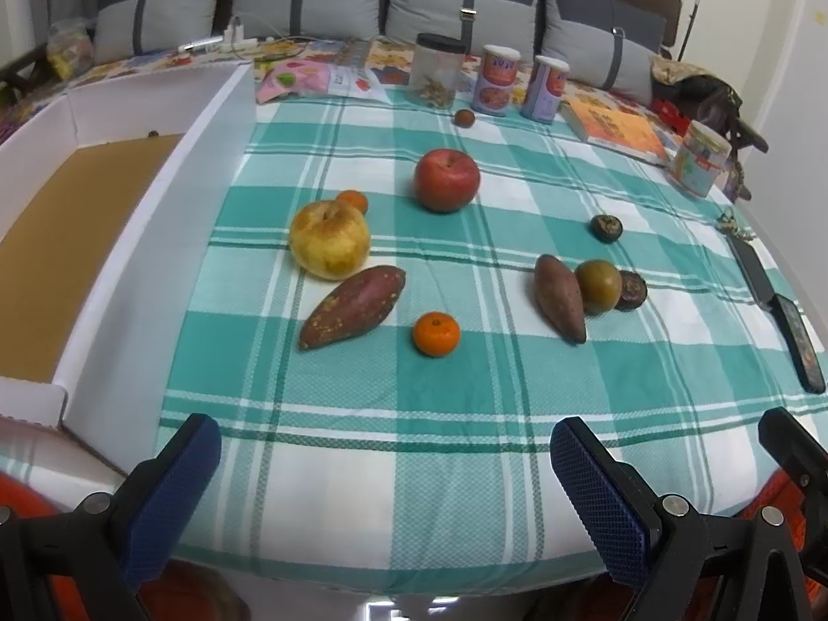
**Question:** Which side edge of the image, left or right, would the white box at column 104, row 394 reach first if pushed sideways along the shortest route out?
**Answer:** left

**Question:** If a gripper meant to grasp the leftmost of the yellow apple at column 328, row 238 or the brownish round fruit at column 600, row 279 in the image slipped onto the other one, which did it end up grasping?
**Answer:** the brownish round fruit

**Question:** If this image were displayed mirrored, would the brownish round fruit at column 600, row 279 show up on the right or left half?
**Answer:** left

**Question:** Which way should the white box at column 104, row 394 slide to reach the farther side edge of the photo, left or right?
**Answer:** right

